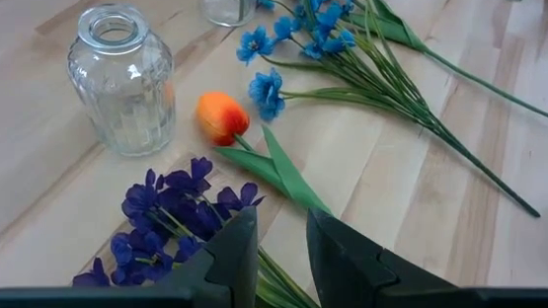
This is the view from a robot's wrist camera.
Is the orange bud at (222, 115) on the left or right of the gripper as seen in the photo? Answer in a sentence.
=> I'd say left.
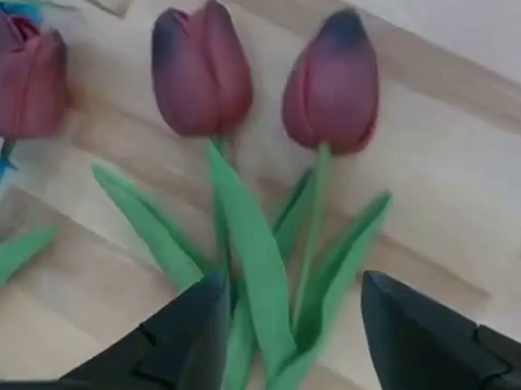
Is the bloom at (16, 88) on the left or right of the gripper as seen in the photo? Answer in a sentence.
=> I'd say left.
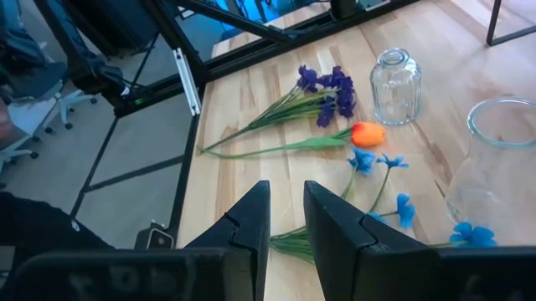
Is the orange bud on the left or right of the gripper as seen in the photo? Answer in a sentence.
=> I'd say right.
